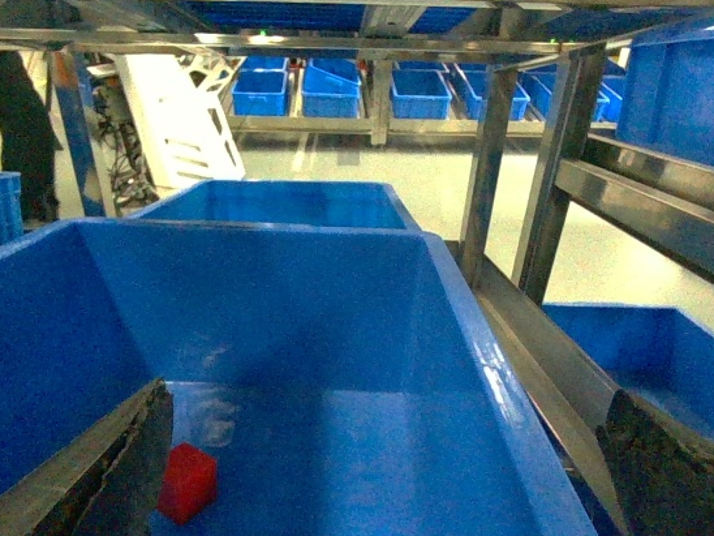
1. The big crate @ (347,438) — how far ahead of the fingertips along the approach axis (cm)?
25.8 centimeters.
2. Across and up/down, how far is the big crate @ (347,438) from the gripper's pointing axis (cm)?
Left by 0.9 centimeters / down by 28.5 centimeters.
